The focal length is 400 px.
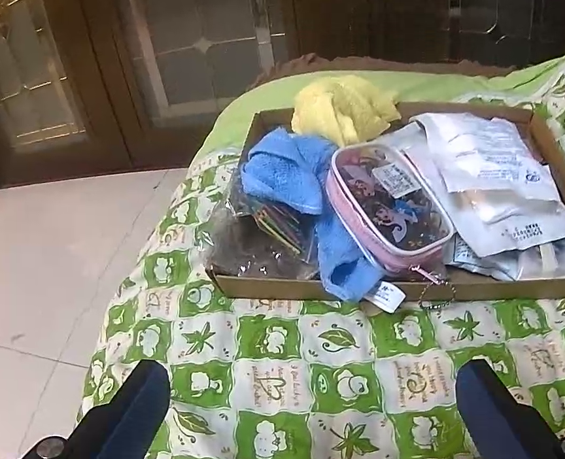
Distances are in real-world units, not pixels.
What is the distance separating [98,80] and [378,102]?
1179mm

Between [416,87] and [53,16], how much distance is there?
4.108ft

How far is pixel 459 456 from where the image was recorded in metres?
0.170

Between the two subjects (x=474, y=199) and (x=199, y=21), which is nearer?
(x=474, y=199)

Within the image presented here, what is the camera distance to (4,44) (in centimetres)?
114.3

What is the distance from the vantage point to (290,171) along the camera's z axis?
27.9cm

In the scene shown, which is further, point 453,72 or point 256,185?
point 453,72

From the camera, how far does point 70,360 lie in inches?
32.27

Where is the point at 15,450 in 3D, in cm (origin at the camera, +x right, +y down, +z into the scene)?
(-60.9, 47.2, 64.8)

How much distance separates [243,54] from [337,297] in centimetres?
103.0

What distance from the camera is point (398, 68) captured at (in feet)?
2.091

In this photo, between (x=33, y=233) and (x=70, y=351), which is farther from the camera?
(x=33, y=233)

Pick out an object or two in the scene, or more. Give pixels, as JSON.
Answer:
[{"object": "quilted bed", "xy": [344, 453]}]

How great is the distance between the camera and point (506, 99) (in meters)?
0.367

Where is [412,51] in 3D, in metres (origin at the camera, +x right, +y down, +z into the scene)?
(0.343, -0.491, 0.981)

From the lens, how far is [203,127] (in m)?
1.292

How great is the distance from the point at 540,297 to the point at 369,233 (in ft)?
0.439

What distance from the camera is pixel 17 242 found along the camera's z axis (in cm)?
123.1
